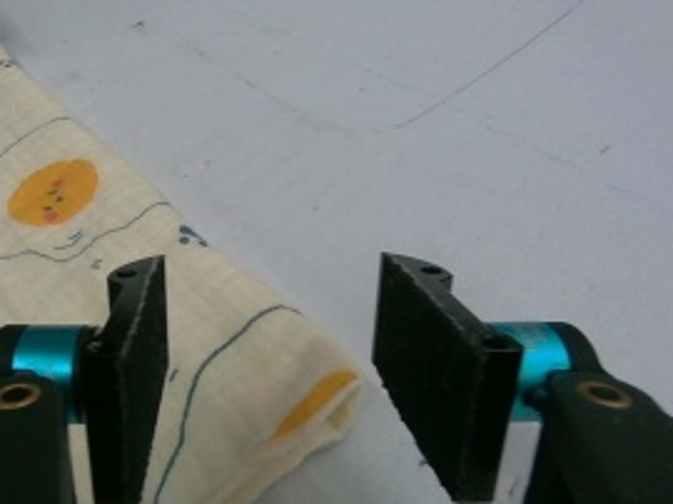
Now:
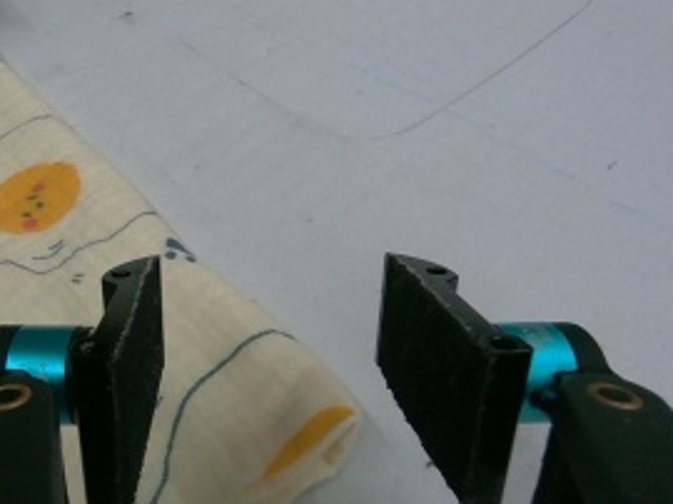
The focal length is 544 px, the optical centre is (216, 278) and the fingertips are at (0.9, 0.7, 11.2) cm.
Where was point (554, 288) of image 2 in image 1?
[549, 264]
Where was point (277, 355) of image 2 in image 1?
[286, 328]
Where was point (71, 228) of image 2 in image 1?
[89, 219]
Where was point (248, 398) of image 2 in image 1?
[258, 368]
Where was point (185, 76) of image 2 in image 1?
[195, 78]
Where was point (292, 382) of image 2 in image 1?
[300, 352]
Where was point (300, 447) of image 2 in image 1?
[309, 409]
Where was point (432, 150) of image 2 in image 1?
[432, 141]
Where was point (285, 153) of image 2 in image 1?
[291, 146]
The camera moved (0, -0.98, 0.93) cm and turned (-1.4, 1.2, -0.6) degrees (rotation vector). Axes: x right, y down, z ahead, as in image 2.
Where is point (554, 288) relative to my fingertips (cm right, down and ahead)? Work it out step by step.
Match in image 1: (549, 264)
Lens distortion: small
With the camera's turn undone = (549, 264) rotated by (1.4, -1.2, 0.6) degrees = (534, 254)
Shift in y = 254 − 288 = -34 px
Pixels from centre = 254 − 278 = -24 px
Depth = (focal length × move down − pixels from centre × move ahead) / shift = (544 × (-0.98) − (-24) × 0.93) / (-34) = (-533.12 − (-22.32)) / (-34) = -510.8 / (-34) = 15.0 cm
Right of the camera = (x − centre x) × depth / focal length = (554 − 216) × 15.0 / 544 = 9.3 cm
Down from the camera = (y − centre y) × depth / focal length = (288 − 278) × 15.0 / 544 = 0.3 cm
From the fingertips = (right, down, depth) − fingertips = (9.3, 0.3, 15.0) − (0.9, 0.7, 11.2) = (8.4, -0.4, 3.8) cm
Would the fingertips close on that exact spot? no
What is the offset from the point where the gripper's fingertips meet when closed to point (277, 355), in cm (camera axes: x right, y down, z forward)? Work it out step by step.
Match in image 1: (286, 328)
Lens distortion: small
With the camera's turn undone = (286, 328) rotated by (1.4, -1.2, 0.6) degrees = (274, 315)
Shift in y = 315 − 355 = -40 px
Pixels from centre = 315 − 278 = 37 px
Depth = (focal length × move down − pixels from centre × move ahead) / shift = (544 × (-0.98) − 37 × 0.93) / (-40) = (-533.12 − 34.41) / (-40) = -567.53 / (-40) = 14.2 cm
Right of the camera = (x − centre x) × depth / focal length = (277 − 216) × 14.2 / 544 = 1.6 cm
Down from the camera = (y − centre y) × depth / focal length = (355 − 278) × 14.2 / 544 = 2.0 cm
From the fingertips = (right, down, depth) − fingertips = (1.6, 2.0, 14.2) − (0.9, 0.7, 11.2) = (0.7, 1.3, 3.0) cm
Would the fingertips close on that exact spot? no
